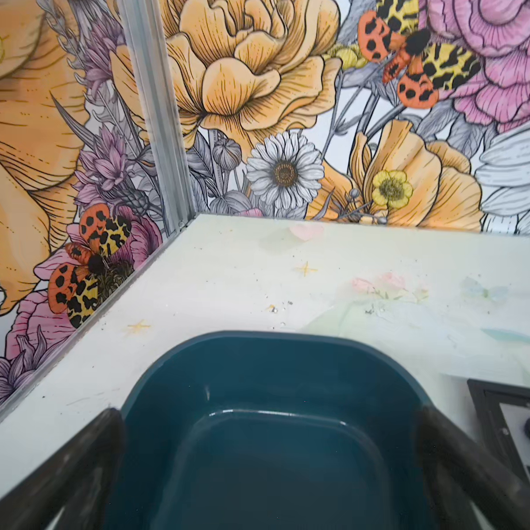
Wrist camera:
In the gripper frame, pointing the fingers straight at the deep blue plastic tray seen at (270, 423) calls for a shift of 2 mm right and 106 mm down.
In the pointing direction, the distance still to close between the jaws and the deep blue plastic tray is 77 mm.
